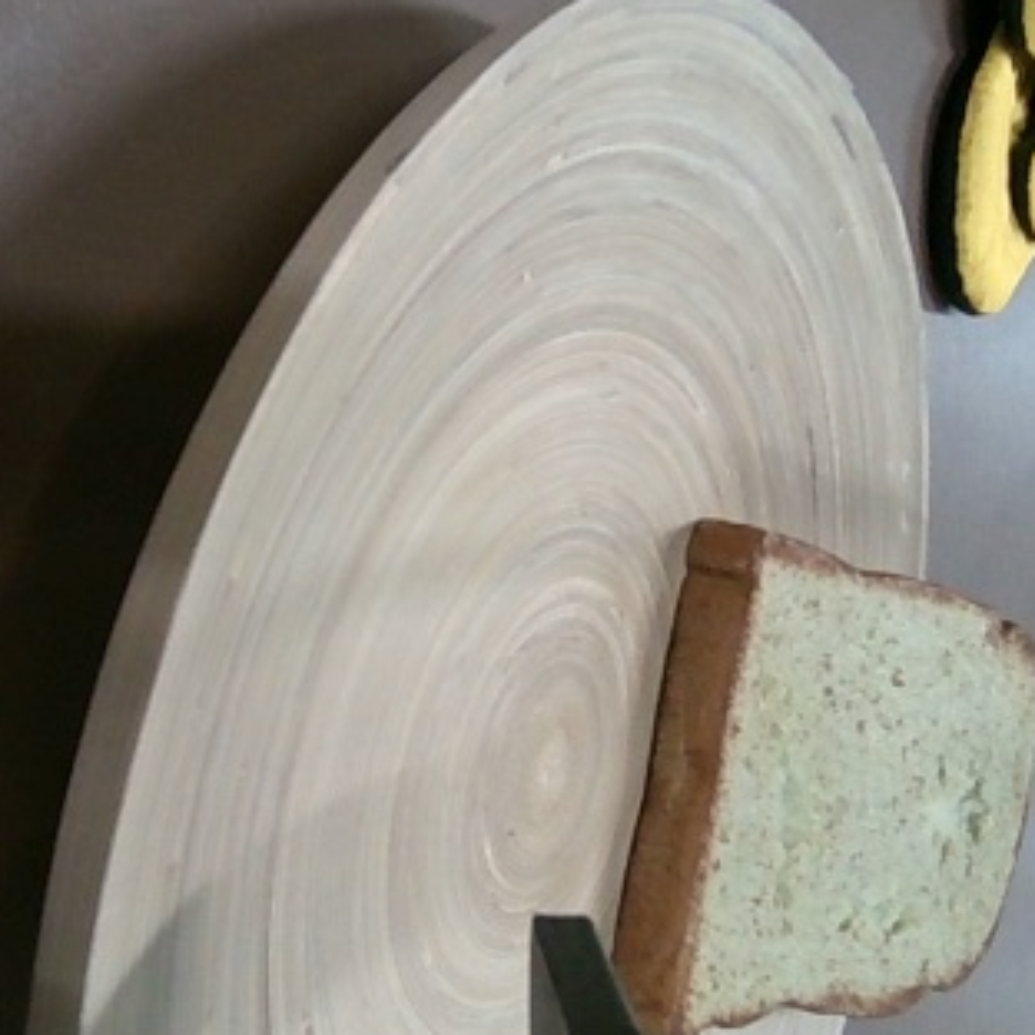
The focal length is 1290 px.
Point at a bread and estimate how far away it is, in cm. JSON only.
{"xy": [834, 804], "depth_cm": 30.4}
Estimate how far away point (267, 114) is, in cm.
19.8
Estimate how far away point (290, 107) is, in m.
0.20
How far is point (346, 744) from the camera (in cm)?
19.6
